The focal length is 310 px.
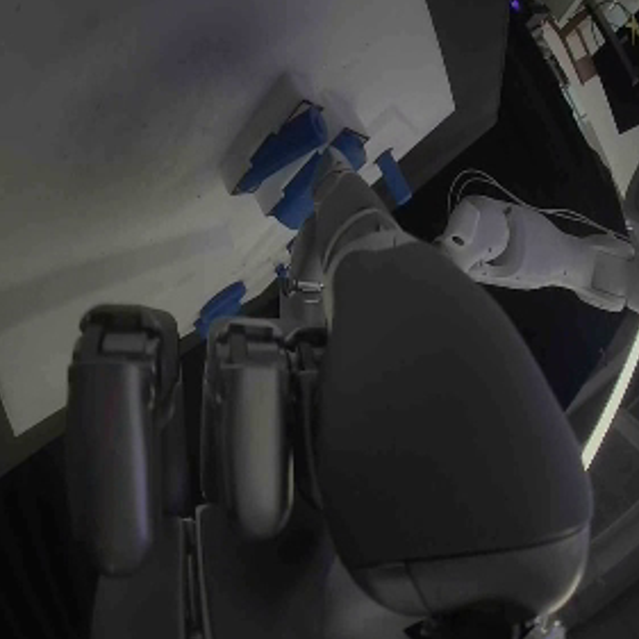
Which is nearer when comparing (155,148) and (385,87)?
(155,148)

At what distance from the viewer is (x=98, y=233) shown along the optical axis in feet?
0.375

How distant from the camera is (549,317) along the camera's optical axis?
43.62 inches

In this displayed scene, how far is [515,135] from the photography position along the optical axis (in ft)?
3.508

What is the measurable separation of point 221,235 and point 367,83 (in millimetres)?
125

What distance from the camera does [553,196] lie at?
3.520 ft

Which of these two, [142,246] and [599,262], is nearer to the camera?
[142,246]

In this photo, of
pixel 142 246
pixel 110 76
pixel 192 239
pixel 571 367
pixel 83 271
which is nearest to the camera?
pixel 110 76

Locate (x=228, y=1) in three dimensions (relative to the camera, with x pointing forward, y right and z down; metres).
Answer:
(0.069, -0.029, -0.074)

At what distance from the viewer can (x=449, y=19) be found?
5.45 inches

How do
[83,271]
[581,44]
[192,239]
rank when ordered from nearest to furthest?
[83,271] < [192,239] < [581,44]

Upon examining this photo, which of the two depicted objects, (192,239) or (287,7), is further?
(192,239)

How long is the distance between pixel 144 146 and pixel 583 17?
2.819 metres

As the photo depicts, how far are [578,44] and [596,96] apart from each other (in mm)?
444

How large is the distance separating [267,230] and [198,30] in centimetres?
19.5

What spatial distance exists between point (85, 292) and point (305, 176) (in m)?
0.123

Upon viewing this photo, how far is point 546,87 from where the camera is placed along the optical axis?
3.416 ft

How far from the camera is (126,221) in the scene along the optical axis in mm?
124

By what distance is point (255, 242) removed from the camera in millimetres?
273

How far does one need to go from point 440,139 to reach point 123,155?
1.413 ft

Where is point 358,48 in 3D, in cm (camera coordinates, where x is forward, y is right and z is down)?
(12.3, 1.7, -10.4)

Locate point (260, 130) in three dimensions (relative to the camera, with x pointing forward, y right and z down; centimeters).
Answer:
(12.9, -2.8, -6.9)

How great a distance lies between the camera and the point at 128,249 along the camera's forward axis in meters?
0.142
